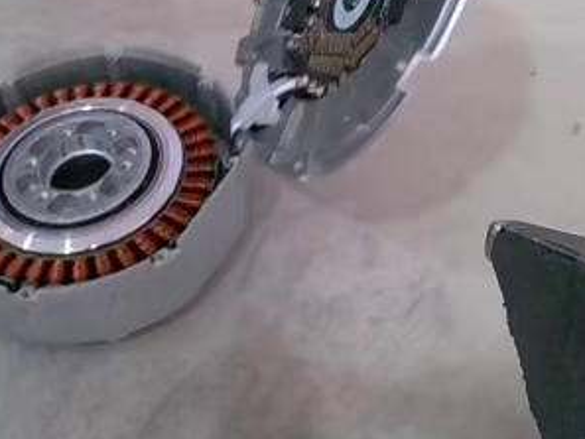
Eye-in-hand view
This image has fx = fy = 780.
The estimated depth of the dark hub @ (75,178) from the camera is 21.7 centimeters.
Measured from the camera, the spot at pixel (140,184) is 20.5 centimeters away.
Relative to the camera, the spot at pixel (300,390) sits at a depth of 20.0 centimeters.
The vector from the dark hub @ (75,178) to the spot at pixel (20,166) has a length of 1.6 centimeters.
